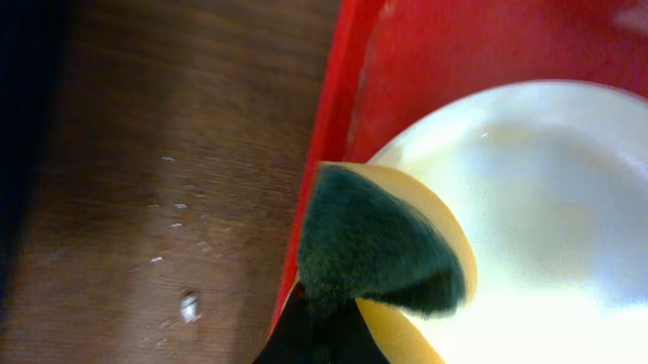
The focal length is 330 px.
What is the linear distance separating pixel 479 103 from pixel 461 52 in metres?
0.023

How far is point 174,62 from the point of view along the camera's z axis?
0.121m

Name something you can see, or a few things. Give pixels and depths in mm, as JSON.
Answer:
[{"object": "red tray", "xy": [339, 120], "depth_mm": 129}, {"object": "sponge", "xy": [385, 243], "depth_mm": 91}]

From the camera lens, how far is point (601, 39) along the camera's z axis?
138 mm

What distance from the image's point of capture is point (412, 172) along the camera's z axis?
12.9 centimetres

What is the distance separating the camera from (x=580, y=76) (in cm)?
13.8

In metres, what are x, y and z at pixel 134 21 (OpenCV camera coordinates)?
(-0.070, -0.059, 0.119)

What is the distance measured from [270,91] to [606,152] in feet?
0.452

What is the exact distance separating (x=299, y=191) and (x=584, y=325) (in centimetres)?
13.1

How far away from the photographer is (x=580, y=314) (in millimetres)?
136

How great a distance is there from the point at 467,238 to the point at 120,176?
0.134m

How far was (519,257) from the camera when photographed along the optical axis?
5.27 inches

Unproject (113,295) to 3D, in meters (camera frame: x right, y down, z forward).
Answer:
(-0.078, 0.041, 0.120)

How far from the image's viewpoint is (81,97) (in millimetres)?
117

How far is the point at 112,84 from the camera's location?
119mm
